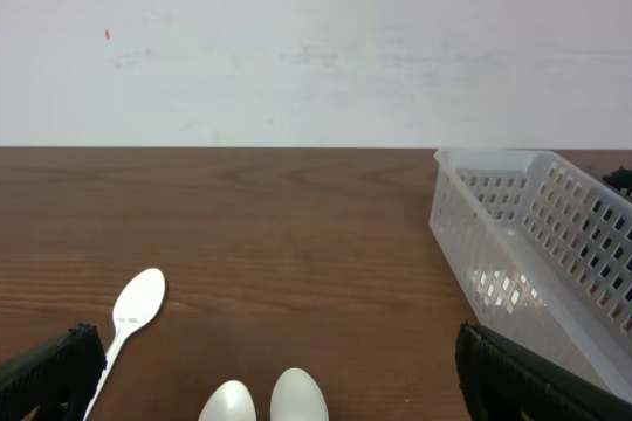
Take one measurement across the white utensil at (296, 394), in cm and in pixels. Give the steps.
Actual span ≈ 3.3 cm
Edges: (273, 394), (322, 394)
Span in pixels = 322 - 273 = 49 px
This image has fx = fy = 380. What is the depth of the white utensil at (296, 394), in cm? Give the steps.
Distance = focal length · actual span / span in pixels = 380 · 3.3 / 49 = 25.6 cm
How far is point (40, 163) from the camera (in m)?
0.553
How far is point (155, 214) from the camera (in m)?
0.445
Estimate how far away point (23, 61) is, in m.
0.541
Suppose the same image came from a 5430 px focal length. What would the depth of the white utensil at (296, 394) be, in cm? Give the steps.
Distance = focal length · actual span / span in pixels = 5430 · 3.3 / 49 = 365.7 cm
